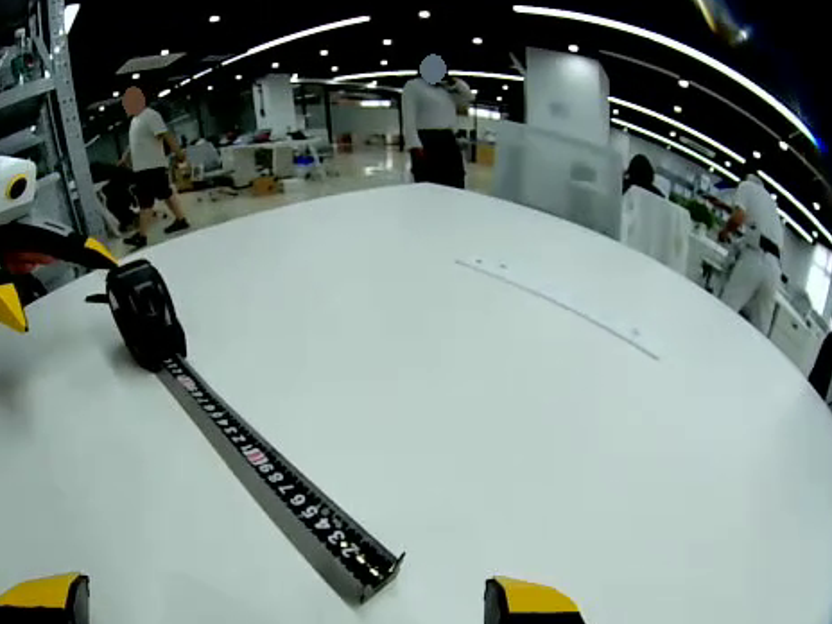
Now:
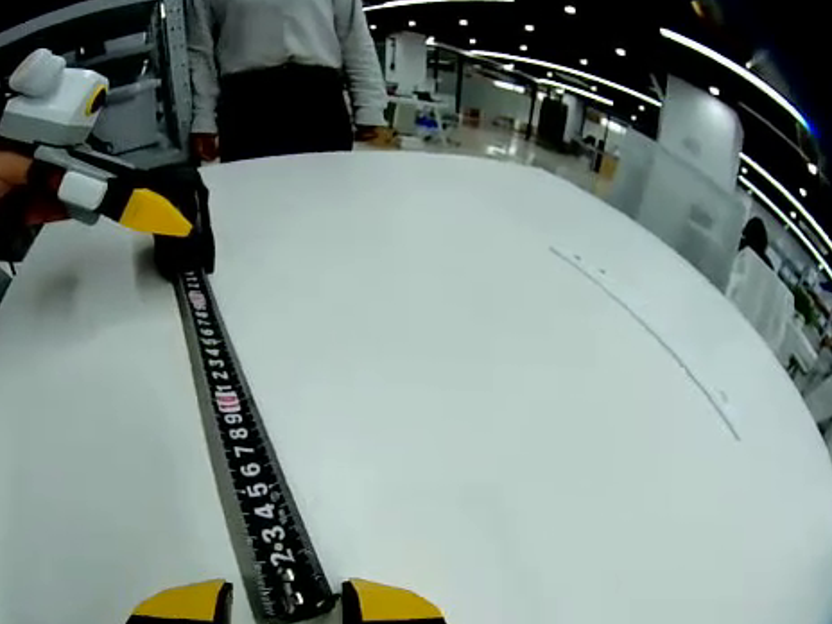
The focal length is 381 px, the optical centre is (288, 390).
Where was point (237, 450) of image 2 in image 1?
[282, 489]
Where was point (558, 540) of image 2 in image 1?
[532, 475]
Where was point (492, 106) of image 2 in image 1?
[362, 127]
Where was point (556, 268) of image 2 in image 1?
[464, 275]
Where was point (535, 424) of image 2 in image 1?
[484, 402]
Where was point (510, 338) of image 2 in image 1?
[444, 344]
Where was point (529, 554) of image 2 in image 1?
[515, 491]
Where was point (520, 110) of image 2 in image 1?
[390, 123]
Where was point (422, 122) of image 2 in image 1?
[299, 161]
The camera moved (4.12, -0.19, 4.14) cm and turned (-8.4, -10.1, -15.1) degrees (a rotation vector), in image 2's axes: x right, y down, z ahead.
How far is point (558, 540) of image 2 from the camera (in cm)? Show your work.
Match in image 1: (532, 475)
Lens distortion: too large to triangulate
Depth: about 12.7 cm
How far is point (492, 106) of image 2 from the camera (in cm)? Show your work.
Match in image 1: (362, 127)
Lens distortion: too large to triangulate
Depth: about 370.2 cm
